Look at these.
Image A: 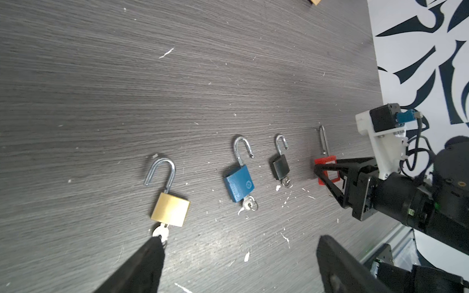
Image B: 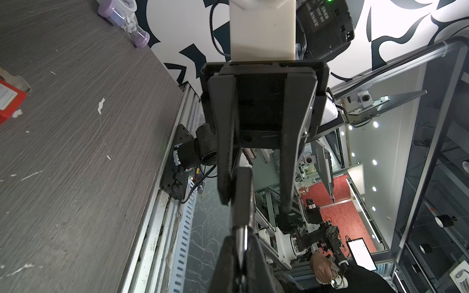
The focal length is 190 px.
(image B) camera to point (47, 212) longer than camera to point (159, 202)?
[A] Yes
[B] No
B
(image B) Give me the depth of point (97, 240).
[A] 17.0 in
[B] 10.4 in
B
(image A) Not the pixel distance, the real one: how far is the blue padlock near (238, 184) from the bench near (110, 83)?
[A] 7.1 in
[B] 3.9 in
A
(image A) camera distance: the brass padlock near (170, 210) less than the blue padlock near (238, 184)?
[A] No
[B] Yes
B
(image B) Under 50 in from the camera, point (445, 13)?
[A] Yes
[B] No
A
